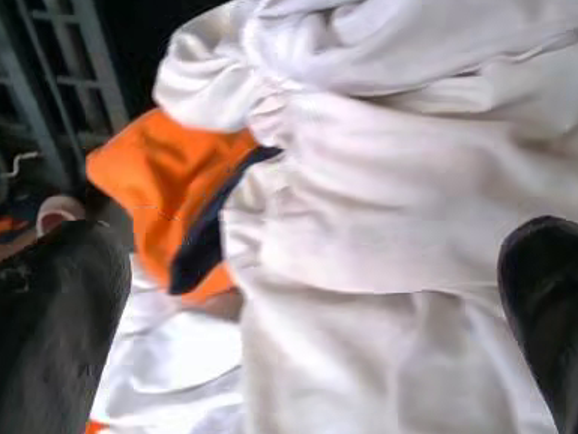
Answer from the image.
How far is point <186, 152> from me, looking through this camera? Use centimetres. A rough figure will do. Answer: 39 centimetres
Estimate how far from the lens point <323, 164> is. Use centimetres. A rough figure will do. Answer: 24 centimetres
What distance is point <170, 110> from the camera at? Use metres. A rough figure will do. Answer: 0.36 metres
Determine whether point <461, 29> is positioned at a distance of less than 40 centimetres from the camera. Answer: Yes
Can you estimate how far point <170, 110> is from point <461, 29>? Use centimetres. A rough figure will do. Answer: 19 centimetres
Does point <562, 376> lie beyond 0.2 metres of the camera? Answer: No
